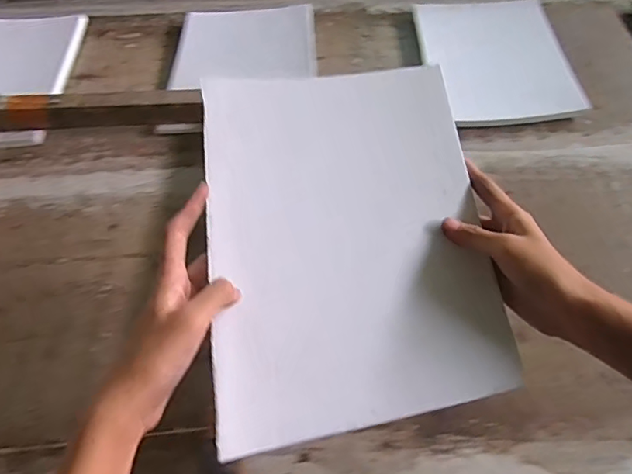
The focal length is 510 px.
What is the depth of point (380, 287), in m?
0.373
